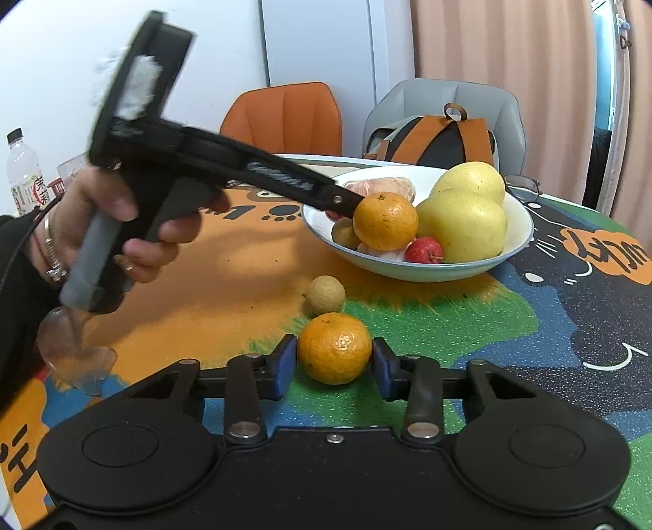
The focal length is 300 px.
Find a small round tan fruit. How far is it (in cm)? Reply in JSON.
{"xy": [325, 294], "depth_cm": 19.1}
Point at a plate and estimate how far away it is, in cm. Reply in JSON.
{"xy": [518, 241], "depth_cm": 19.9}
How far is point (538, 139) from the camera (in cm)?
108.0
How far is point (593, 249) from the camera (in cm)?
24.2
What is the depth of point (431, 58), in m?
1.132
